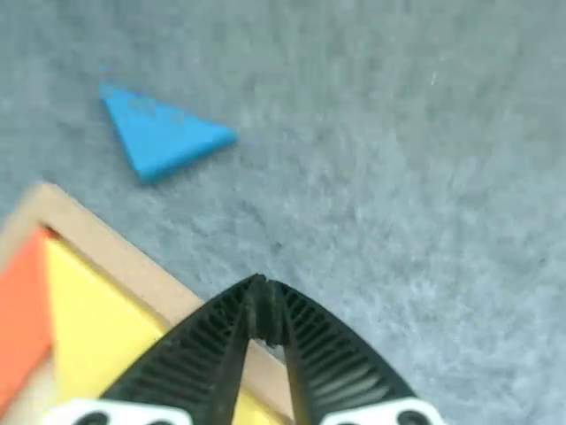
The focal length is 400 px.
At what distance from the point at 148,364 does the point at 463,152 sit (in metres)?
0.12

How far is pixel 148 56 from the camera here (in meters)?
0.14

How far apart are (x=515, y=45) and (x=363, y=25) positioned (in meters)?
0.05

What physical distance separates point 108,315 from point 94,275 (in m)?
0.01

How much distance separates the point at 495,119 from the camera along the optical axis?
13.9 cm

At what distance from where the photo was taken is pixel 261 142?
5.44 inches

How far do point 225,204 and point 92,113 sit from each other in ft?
0.18

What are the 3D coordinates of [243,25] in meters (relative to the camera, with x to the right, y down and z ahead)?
(-0.017, -0.066, 0.140)

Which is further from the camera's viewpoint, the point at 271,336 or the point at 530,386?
the point at 530,386

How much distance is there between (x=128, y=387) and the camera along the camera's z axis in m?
0.07

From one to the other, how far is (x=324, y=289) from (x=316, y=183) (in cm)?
3.6

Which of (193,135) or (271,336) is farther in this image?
(193,135)

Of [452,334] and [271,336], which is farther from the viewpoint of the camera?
[452,334]

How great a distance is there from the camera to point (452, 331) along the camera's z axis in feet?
0.44

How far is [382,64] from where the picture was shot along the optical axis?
0.14 m

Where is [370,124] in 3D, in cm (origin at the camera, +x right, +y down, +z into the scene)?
(2.7, -3.1, 13.8)

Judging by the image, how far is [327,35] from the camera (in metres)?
0.14

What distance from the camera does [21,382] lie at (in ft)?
0.42

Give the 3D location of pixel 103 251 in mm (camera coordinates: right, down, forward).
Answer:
(-60, 12, 127)

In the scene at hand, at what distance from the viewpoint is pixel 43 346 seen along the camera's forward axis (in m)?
0.12

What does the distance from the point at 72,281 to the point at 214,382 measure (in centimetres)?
7.2
